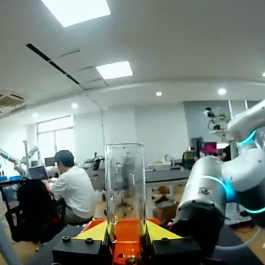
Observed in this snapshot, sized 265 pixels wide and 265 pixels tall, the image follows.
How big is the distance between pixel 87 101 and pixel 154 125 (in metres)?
2.102

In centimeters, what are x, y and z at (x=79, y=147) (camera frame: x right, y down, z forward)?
(-167.6, 44.2, 530.7)

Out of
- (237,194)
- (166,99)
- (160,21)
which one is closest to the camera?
(237,194)

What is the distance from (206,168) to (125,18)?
206.6 centimetres

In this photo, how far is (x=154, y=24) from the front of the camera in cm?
192.8

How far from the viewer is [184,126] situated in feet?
17.179

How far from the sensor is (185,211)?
201 mm

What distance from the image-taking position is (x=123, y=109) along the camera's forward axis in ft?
17.680

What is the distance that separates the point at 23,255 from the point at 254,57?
4.743 m

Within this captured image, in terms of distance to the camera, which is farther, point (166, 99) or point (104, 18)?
point (166, 99)

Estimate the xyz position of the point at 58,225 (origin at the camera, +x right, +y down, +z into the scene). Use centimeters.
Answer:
(-62.9, 76.6, 120.9)

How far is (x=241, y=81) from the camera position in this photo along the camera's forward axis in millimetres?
3601

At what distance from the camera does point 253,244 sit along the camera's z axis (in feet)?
3.889

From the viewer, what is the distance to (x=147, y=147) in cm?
519.3

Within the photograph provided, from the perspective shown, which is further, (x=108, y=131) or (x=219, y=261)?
(x=108, y=131)

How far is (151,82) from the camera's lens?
3.793m

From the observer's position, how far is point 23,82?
9.098 feet

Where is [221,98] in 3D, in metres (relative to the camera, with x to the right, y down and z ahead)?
(2.877, -1.191, 5.014)

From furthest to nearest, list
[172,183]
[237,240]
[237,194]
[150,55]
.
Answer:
[150,55] > [172,183] > [237,240] > [237,194]

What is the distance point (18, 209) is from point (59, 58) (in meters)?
2.241

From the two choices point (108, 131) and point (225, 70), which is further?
point (108, 131)

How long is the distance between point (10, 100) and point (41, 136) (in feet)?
7.547

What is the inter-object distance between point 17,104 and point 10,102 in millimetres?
305
